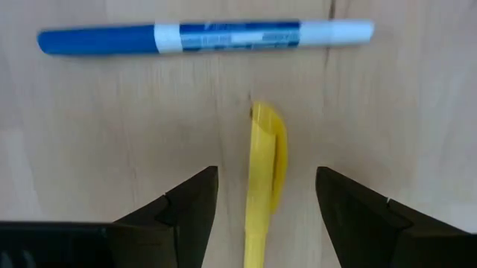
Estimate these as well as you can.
By my estimate, the yellow marker at column 265, row 161 is 10.6 cm from the camera.
I need to move sideways to line up with the blue-and-white marker at column 205, row 37, and the move is 2.4 cm to the left.
